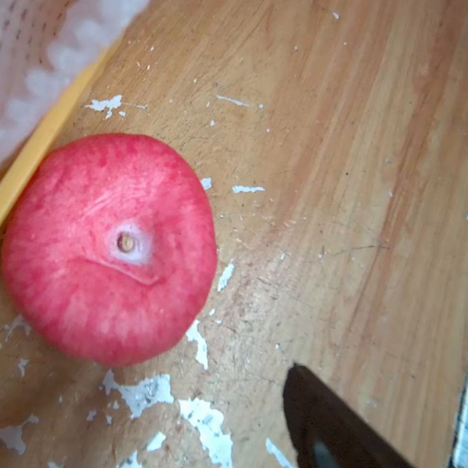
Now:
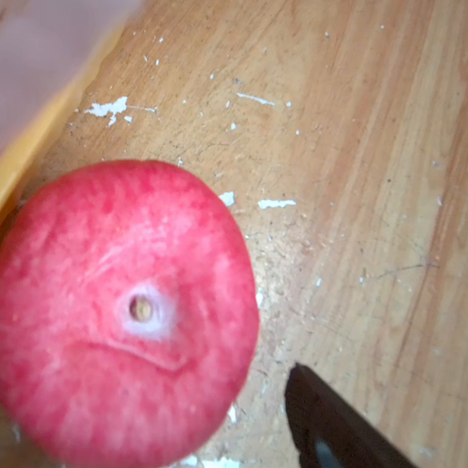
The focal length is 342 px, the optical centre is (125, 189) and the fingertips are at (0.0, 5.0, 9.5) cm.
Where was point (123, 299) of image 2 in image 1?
[112, 233]
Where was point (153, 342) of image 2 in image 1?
[134, 265]
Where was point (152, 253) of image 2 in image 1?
[135, 198]
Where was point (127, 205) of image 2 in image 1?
[116, 161]
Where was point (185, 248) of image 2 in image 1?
[159, 195]
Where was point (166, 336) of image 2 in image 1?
[144, 262]
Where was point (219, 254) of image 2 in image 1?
[184, 200]
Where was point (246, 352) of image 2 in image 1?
[204, 276]
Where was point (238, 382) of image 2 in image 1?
[197, 297]
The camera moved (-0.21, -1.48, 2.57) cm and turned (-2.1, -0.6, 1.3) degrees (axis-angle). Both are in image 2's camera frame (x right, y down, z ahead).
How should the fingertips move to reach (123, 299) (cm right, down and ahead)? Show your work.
Match in image 1: (112, 233)
Lens distortion: small
Without the rotation = (112, 233) rotated by (2.1, 0.6, -1.3) degrees = (116, 221)
Disparity in y = 221 - 299 = -78 px
Pixels from centre = 221 - 189 = 32 px
Depth = (focal length × move down - pixels from centre × move ahead) / disparity = (342 × (-1.48) - 32 × 2.57) / (-78) = (-506.16 - 82.24) / (-78) = -588.4 / (-78) = 7.5 cm
Right of the camera = (x - centre x) × depth / focal length = (123 - 125) × 7.5 / 342 = 0.0 cm
Down from the camera = (y - centre y) × depth / focal length = (299 - 189) × 7.5 / 342 = 2.4 cm
From the fingertips = (right, down, depth) - fingertips = (0.0, 2.4, 7.5) - (0.0, 5.0, 9.5) = (0.0, -2.6, -2.0) cm
Between the fingers? no
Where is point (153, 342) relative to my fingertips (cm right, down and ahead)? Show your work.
Match in image 1: (134, 265)
Lens distortion: small
Without the rotation = (134, 265) rotated by (2.1, 0.6, -1.3) degrees = (139, 252)
Disparity in y = 252 - 342 = -90 px
Pixels from centre = 252 - 189 = 63 px
Depth = (focal length × move down - pixels from centre × move ahead) / disparity = (342 × (-1.48) - 63 × 2.57) / (-90) = (-506.16 - 161.91) / (-90) = -668.07 / (-90) = 7.4 cm
Right of the camera ≈ 0.6 cm
Down from the camera ≈ 3.1 cm
From the fingertips = (right, down, depth) - fingertips = (0.6, 3.1, 7.4) - (0.0, 5.0, 9.5) = (0.6, -1.9, -2.1) cm
Between the fingers? no
